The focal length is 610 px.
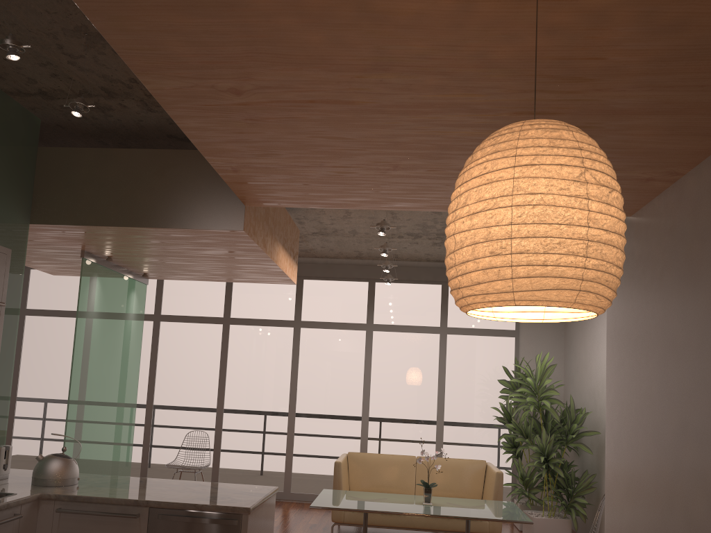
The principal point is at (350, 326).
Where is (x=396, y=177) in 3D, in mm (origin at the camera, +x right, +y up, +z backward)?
(260, 857, -3529)

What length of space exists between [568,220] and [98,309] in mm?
5025

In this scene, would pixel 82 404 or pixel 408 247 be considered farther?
pixel 408 247

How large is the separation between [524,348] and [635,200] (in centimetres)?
480

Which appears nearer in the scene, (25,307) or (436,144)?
(436,144)

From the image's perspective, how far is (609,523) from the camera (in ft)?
13.7

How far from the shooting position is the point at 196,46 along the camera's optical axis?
2260 millimetres

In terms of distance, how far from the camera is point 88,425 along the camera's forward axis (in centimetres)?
540

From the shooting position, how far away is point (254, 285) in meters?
8.74

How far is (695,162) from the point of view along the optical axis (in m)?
3.09

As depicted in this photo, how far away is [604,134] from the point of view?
2.82 meters

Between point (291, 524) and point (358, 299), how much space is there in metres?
3.18

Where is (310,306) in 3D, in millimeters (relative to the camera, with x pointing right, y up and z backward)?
(-578, 276, -8640)

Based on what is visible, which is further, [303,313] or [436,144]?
[303,313]

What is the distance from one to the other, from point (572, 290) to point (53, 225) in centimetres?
408

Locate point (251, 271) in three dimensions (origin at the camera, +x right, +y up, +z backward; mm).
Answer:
(-929, 515, -5734)

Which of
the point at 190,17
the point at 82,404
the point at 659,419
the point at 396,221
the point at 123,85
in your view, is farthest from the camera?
the point at 396,221

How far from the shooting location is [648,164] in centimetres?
315

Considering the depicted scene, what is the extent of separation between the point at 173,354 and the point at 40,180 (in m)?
4.57

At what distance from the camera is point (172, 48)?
7.49 feet

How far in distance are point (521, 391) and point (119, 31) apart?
21.4ft

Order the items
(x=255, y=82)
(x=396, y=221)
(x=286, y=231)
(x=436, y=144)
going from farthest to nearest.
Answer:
(x=396, y=221), (x=286, y=231), (x=436, y=144), (x=255, y=82)

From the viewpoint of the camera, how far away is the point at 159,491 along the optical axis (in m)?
3.68
